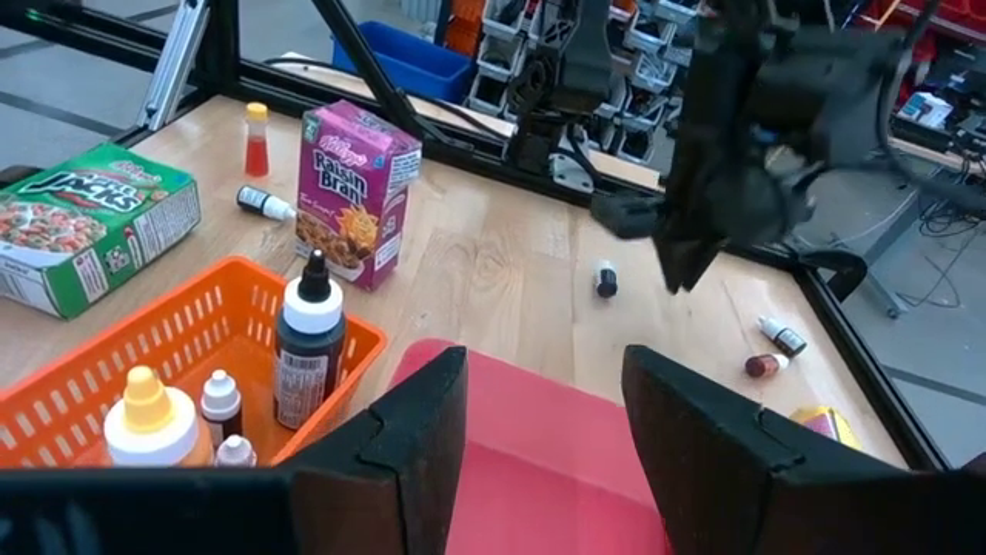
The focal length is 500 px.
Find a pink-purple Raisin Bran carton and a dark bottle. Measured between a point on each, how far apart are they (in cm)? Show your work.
Pink-purple Raisin Bran carton: pixel (361, 154), depth ≈ 32.3 cm
Dark bottle: pixel (310, 318), depth ≈ 23.5 cm
Gap across the image ≈ 9.9 cm
Depth gap = 32.3 - 23.5 = 8.8 cm
Distance = √(gap across the image² + depth gap²) = √(9.9² + 8.8²) = 13.2 cm
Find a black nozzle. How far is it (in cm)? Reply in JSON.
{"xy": [313, 287], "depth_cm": 23.3}
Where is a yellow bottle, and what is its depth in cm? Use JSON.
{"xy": [156, 430], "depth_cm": 17.0}
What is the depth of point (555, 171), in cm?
60.5
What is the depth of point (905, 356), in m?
2.279
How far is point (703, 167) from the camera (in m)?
0.366
